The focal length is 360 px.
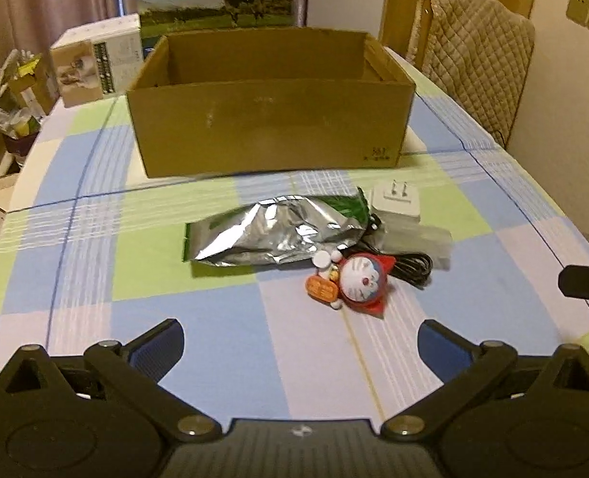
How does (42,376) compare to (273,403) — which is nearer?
(42,376)

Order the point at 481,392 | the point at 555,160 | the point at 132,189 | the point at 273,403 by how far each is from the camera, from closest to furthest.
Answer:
the point at 481,392, the point at 273,403, the point at 132,189, the point at 555,160

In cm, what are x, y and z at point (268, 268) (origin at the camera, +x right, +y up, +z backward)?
(-2.6, -2.9, -35.4)

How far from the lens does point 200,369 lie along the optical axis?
11.06 inches

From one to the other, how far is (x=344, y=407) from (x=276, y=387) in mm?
58

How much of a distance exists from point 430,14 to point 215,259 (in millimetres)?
799

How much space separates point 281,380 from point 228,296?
0.097m

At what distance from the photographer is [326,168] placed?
0.461 m

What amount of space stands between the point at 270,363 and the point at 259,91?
275mm

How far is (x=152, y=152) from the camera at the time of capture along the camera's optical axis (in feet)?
1.345

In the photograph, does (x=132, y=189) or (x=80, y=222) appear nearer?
(x=80, y=222)

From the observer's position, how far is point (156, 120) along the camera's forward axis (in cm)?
37.5

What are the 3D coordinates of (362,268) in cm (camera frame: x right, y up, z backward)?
(5.8, -2.5, -30.2)

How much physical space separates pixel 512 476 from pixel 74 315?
0.368 m

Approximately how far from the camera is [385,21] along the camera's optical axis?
2.521ft

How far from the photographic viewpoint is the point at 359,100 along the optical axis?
1.264 ft

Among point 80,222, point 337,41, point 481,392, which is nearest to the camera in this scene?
point 481,392

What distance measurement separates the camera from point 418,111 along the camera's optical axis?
0.590 m

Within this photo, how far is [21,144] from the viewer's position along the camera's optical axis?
36.34 inches

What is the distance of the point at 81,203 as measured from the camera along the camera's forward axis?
40.9cm

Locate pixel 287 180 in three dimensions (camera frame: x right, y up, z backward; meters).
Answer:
(-0.009, 0.074, -0.449)

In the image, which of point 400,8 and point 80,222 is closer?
point 80,222

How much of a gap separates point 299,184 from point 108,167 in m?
0.275
